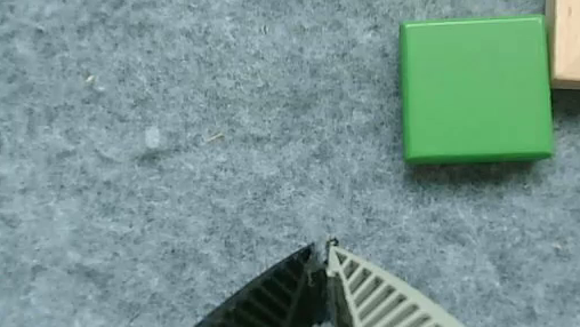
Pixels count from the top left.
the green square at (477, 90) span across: 3.5 cm
